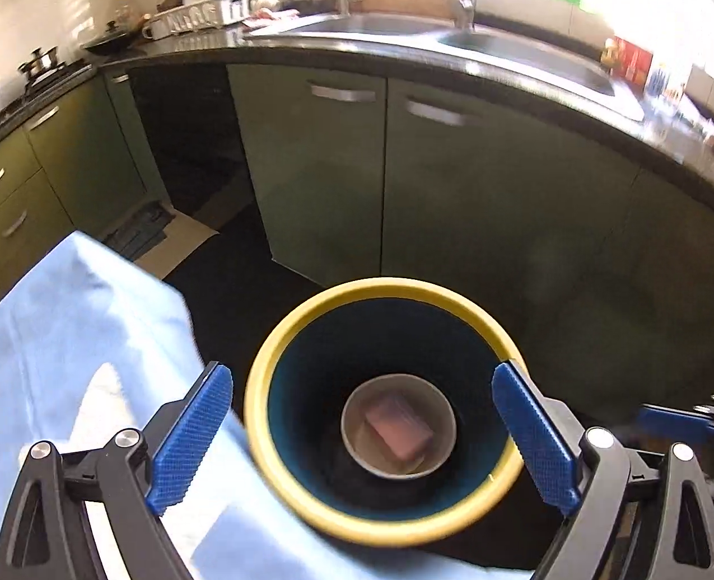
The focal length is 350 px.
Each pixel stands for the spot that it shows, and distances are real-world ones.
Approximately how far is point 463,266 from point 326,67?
46.4cm

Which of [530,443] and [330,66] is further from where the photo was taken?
[330,66]

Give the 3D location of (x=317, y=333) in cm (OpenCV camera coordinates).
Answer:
(-3.7, 4.2, 32.5)

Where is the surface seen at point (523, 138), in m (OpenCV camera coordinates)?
(0.240, -0.215, 0.418)

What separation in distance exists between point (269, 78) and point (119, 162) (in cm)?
110.7

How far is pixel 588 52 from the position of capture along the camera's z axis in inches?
23.18

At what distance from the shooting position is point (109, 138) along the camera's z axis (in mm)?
1099

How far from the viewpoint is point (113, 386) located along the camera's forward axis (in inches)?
8.43

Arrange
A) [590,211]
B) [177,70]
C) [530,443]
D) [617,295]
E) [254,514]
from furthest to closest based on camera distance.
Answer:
[177,70] → [617,295] → [590,211] → [254,514] → [530,443]

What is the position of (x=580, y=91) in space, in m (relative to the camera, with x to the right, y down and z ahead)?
(0.338, -0.294, 0.373)

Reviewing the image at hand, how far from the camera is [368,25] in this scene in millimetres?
742

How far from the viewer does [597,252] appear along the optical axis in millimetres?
467

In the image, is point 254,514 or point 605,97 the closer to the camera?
point 254,514

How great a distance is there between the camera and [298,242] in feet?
3.202

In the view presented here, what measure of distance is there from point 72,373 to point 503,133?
1.936ft

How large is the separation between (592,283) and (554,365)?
0.296m

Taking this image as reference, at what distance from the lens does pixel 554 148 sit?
400 millimetres

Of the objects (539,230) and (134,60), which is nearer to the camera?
(539,230)

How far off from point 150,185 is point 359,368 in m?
1.492

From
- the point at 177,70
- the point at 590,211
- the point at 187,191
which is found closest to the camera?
the point at 590,211

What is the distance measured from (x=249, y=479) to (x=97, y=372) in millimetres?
157

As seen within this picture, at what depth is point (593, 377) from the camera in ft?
2.207

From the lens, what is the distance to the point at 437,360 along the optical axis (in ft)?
1.194
